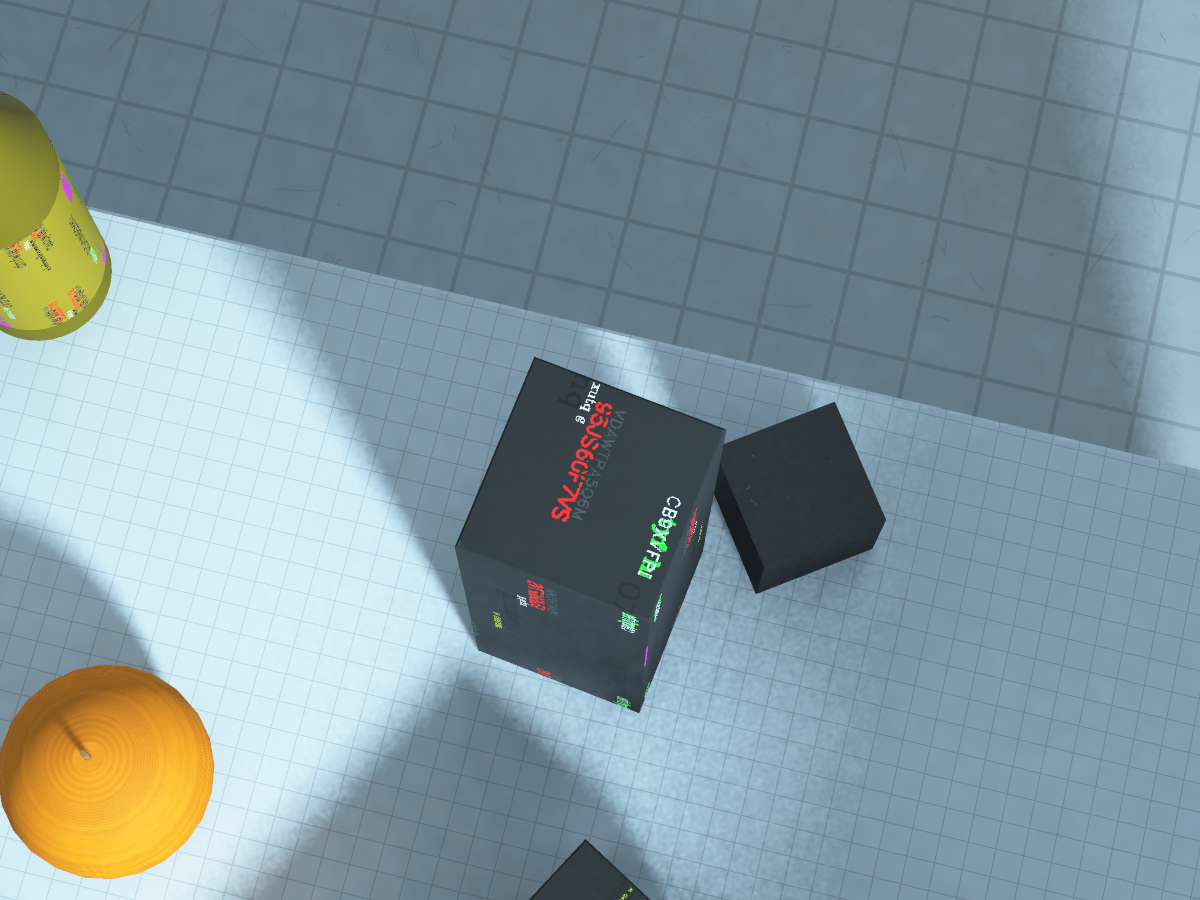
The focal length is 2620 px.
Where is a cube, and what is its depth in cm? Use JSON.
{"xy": [797, 498], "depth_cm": 101.7}
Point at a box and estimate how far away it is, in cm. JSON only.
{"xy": [588, 532], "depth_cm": 87.0}
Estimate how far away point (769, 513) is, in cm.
101.6
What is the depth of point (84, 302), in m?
1.07
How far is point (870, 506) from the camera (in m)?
1.02
